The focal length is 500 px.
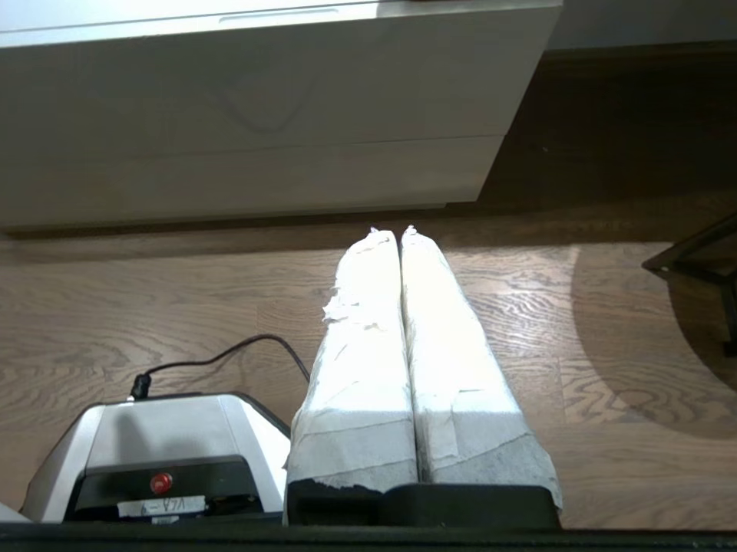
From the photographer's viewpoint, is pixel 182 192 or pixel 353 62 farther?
pixel 182 192

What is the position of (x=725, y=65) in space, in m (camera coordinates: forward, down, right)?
(1.131, -0.475, 0.802)

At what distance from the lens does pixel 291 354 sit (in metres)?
1.011

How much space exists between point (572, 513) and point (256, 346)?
678 millimetres

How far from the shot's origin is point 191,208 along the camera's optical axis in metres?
0.957

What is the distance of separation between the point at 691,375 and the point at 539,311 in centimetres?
31.0

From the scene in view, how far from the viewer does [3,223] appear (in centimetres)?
100.0

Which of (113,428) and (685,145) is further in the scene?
(685,145)

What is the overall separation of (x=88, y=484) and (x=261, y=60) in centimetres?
64.8

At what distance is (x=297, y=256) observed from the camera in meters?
1.065

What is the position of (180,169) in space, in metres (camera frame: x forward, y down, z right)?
(0.792, -0.172, -0.305)

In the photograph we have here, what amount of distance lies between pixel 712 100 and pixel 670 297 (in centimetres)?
47.1

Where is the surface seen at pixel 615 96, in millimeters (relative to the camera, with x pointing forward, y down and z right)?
(1123, -402, 553)

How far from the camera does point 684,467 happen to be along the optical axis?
0.925 meters

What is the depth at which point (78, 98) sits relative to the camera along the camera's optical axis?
1.933 ft

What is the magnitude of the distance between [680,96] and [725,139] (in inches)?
5.27

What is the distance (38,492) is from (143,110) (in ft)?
1.899

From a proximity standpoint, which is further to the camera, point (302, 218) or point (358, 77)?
point (302, 218)

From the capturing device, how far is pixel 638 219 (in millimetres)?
1049

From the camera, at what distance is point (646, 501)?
0.912 metres

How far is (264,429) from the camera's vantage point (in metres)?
0.734

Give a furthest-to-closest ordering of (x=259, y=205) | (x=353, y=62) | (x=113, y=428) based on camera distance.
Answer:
1. (x=259, y=205)
2. (x=113, y=428)
3. (x=353, y=62)

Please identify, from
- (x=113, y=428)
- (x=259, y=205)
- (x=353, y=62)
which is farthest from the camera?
(x=259, y=205)
